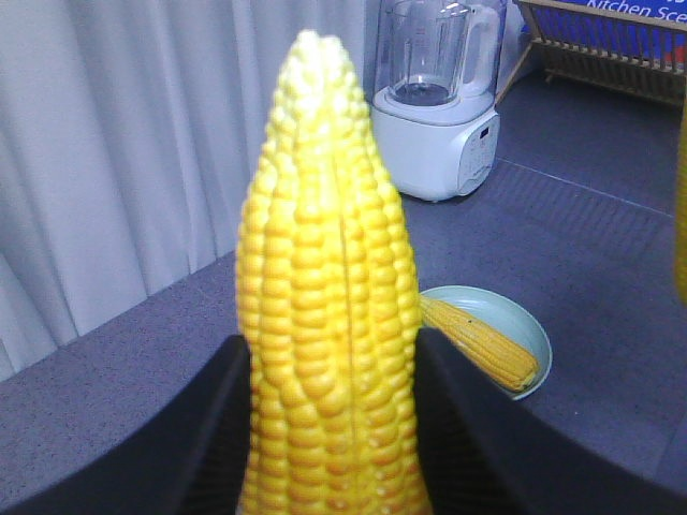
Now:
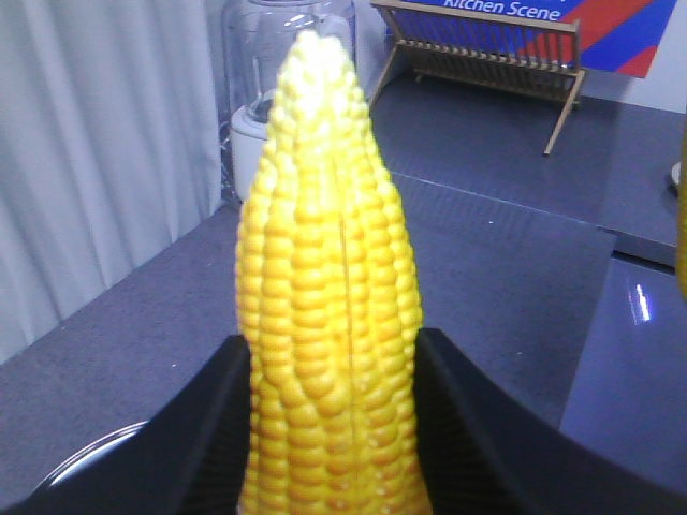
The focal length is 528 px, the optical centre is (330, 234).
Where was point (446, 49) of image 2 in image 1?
[584, 50]
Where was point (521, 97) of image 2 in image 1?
[659, 104]
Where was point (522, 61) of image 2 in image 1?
[666, 67]
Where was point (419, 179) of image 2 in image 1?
[545, 175]
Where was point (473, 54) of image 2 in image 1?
[614, 56]
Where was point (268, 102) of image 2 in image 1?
[411, 85]
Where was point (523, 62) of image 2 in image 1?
[667, 68]
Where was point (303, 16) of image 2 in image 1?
[457, 5]
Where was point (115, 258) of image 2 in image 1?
hidden
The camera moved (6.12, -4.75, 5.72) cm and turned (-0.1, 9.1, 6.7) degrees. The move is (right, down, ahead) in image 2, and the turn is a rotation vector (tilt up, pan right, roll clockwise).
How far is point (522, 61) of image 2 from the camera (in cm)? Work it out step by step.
Match in image 1: (666, 67)
Lens distortion: small
Without the rotation = (666, 67) rotated by (0.1, -9.1, -6.7) degrees = (539, 49)
Parallax in x = 539 - 522 = 17 px
Pixels from centre = 539 - 330 = 209 px
Depth = (focal length · move right - pixels from centre · move ahead) / parallax = (528 · 6.12 - 209 · 5.72) / 17 = (3231.36 - 1195.48) / 17 = 2035.88 / 17 = 119.8 cm
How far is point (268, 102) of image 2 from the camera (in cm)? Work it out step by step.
Match in image 1: (411, 85)
Lens distortion: small
Without the rotation = (411, 85) rotated by (0.1, -9.1, -6.7) degrees = (309, 82)
Parallax in x = 309 - 268 = 41 px
Pixels from centre = 309 - 330 = -21 px
Depth = (focal length · move right - pixels from centre · move ahead) / parallax = (528 · 6.12 - (-21) · 5.72) / 41 = (3231.36 - (-120.12)) / 41 = 3351.48 / 41 = 81.7 cm
